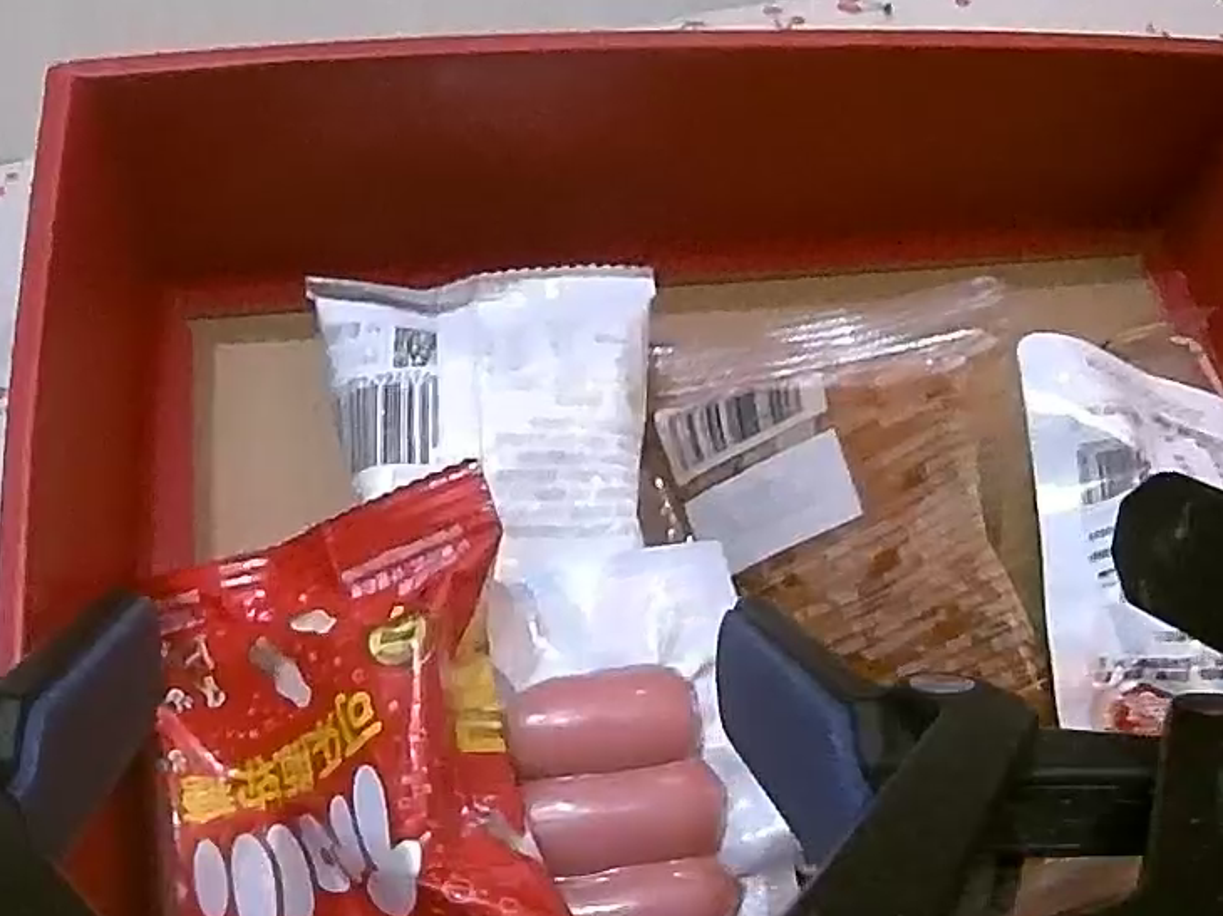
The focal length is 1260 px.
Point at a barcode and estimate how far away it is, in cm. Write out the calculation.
Location: (714, 431)
Edge pixels: (665, 449), (795, 387)
Size in pixels = √((795 − 665)² + (449 − 387)²) = 144 px
Real size ≈ 2.9 cm
Depth = focal length × real size / size in pixels = 1260 × 2.9 / 144 = 25.4 cm
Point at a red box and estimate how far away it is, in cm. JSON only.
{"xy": [193, 190], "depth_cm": 25.4}
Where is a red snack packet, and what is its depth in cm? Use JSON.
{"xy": [332, 725], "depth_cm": 18.8}
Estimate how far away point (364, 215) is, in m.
0.27
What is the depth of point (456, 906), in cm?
16.8
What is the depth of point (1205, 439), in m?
0.21
